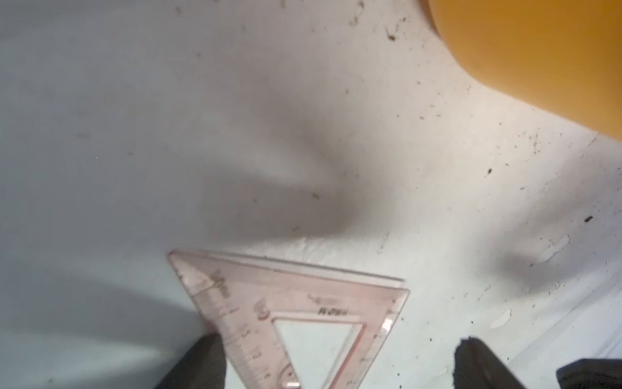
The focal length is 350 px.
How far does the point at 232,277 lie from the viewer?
9.6 cm

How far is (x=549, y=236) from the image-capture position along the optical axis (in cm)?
18.2

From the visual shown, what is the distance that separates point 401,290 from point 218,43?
10.5cm

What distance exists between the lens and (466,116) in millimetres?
110

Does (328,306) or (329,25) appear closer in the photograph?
(329,25)

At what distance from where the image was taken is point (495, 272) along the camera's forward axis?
0.548 ft

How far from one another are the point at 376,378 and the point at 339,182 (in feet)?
0.312

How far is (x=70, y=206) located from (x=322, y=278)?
0.067 metres

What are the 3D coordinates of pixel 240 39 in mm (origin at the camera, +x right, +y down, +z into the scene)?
(-14, -29, 70)

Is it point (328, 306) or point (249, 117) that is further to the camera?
point (328, 306)

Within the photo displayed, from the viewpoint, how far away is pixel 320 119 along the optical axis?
0.284 feet

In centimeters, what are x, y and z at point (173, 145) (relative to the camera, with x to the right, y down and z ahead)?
(-2.8, -1.0, 7.4)

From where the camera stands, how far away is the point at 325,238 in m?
0.105

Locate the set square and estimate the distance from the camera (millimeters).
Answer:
[313,292], 112 millimeters

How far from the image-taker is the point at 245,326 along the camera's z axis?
4.15 inches

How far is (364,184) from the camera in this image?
0.338 ft

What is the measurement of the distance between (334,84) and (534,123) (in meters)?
0.096

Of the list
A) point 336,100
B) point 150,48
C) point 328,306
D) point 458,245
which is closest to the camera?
point 150,48
